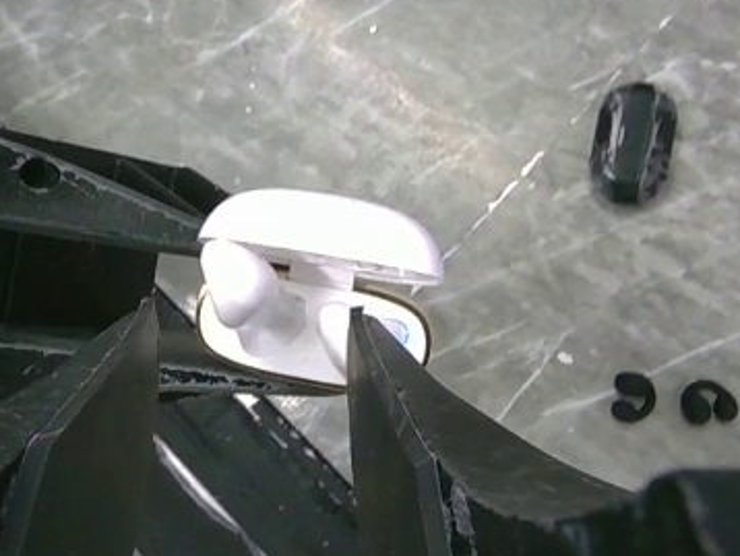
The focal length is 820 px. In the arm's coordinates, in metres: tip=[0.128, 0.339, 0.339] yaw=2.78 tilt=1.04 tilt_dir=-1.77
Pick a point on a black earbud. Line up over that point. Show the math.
Black earbud: at (631, 387)
Where the gripper would land: (289, 333)
Gap right in the picture ≈ 0.110 m
Gap up in the picture ≈ -0.023 m
Picture right, in the arm's axes = (cos(yaw), sin(yaw)) = (cos(2.78), sin(2.78)) = (-0.935, 0.354)
Picture up, in the arm's axes = (-sin(yaw), cos(yaw)) = (-0.354, -0.935)
Move = gap right · picture right + gap up · picture up = 0.110 · (-0.935, 0.354) + (-0.023) · (-0.354, -0.935) = (-0.095, 0.060) m
Target = tip + move = (0.128, 0.339) + (-0.095, 0.060) = (0.033, 0.399) m
Distance to move = √((-0.095)² + 0.060²) = 0.112 m
Lined up to begin with (within 0.02 m)? 0.112 ≥ 0.02, so no
